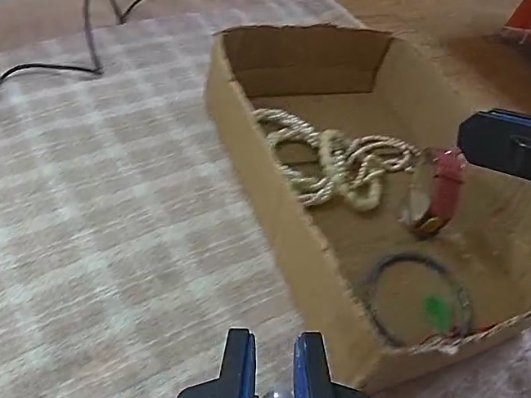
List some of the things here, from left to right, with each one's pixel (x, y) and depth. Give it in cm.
1. beige rope: [353, 171]; 35.7 cm
2. red strap watch: [434, 199]; 30.1 cm

